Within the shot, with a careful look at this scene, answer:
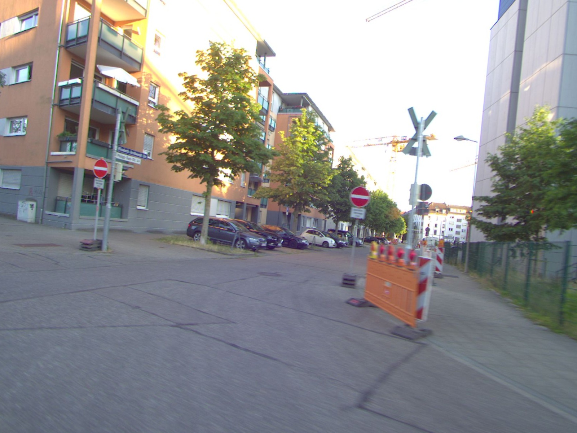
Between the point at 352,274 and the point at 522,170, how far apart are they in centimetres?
1163

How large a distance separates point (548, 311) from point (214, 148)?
44.4 ft

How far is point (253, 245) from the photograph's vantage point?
18232 millimetres

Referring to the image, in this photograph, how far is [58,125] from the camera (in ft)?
59.8

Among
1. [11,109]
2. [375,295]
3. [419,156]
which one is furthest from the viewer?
[11,109]

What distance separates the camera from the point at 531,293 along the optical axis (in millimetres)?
8667

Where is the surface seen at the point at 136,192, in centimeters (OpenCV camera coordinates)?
(-835, -123, 1999)

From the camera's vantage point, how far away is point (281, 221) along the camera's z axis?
145 feet

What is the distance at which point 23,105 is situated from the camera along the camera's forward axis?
1991cm

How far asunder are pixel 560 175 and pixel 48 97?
22877mm

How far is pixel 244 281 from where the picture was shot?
364 inches

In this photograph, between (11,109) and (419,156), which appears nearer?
(419,156)

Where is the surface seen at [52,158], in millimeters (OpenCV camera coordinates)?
(-11590, -2742, 17942)

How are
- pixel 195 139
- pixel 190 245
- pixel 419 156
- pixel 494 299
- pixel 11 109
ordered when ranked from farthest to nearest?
pixel 11 109
pixel 190 245
pixel 195 139
pixel 494 299
pixel 419 156

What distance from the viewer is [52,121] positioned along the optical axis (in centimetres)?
1814

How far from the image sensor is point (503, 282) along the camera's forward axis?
1173cm

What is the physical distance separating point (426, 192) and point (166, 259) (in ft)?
31.1

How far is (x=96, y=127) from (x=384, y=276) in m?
19.1

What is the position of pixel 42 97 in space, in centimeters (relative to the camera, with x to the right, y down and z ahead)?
(-1266, -587, 1892)

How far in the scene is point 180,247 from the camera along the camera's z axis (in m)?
16.1

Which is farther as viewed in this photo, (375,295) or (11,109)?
(11,109)

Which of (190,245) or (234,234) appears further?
(234,234)

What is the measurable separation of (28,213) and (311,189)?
1688 centimetres
